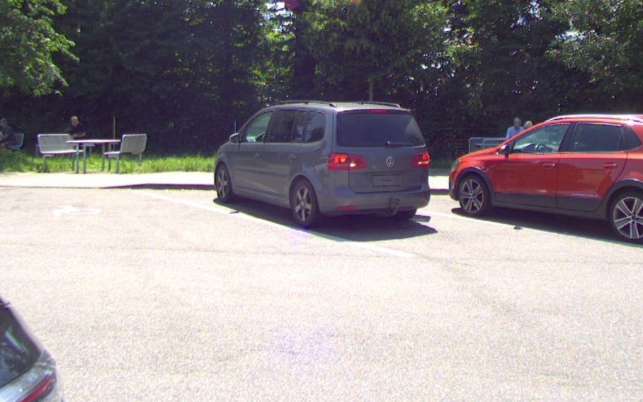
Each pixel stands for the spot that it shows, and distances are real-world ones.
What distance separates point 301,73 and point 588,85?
1131 cm

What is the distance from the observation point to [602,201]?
8888 millimetres

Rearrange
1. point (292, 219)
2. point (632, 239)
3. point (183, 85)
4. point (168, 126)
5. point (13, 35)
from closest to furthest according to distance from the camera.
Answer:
point (632, 239) < point (292, 219) < point (13, 35) < point (168, 126) < point (183, 85)

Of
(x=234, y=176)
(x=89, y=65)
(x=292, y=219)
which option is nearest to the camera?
(x=292, y=219)

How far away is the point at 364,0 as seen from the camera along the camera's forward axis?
57.6 feet

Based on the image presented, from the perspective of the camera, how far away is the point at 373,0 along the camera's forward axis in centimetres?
1744

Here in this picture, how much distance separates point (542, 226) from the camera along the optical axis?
377 inches

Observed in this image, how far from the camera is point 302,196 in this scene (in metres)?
9.34

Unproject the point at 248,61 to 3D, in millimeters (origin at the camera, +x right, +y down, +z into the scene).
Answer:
(-2862, -5207, 26764)

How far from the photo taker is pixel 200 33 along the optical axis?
2718 cm

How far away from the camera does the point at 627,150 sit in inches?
340

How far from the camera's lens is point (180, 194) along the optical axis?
40.5 ft

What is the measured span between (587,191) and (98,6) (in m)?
22.0

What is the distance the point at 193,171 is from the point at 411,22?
21.7ft

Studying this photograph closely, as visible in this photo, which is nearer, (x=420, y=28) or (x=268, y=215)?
(x=268, y=215)

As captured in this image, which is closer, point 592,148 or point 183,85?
point 592,148

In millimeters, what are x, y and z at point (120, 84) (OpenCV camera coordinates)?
(-7751, -4268, 26428)

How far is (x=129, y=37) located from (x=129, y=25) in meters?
0.52

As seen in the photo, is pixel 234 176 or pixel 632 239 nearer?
pixel 632 239

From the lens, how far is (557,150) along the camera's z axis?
9.40m

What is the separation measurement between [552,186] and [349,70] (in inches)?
396

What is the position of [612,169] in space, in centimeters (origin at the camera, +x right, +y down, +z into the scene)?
(353, -39, 875)

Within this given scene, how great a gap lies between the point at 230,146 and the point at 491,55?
1590 centimetres
